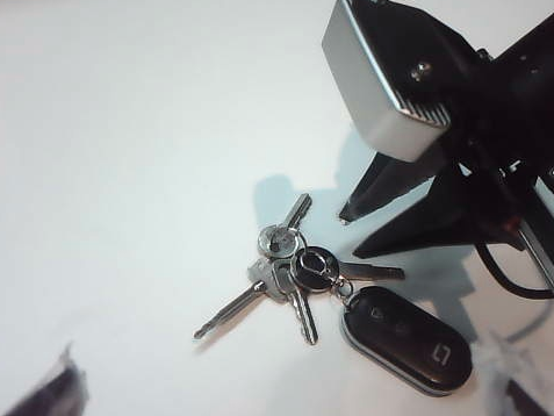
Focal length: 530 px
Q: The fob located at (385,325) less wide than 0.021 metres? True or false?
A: False
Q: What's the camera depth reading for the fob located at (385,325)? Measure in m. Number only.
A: 0.269
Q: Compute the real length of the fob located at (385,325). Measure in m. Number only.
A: 0.069
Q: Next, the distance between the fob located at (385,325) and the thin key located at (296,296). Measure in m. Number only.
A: 0.049
